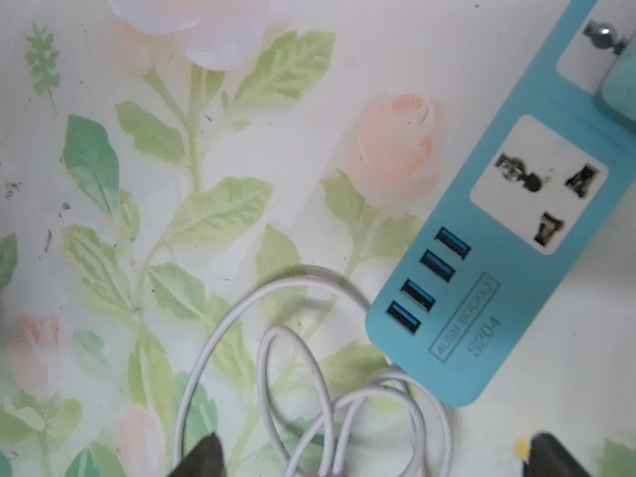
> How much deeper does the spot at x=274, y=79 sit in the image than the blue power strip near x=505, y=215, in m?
0.061 metres farther.
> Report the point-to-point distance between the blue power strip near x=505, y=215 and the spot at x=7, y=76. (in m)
Around 0.277 metres.
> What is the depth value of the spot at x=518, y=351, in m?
Somewhere near 0.176 metres.
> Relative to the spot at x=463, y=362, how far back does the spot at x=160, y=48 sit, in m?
My estimate is 0.073 metres.
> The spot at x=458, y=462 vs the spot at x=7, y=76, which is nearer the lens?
The spot at x=458, y=462 is nearer.
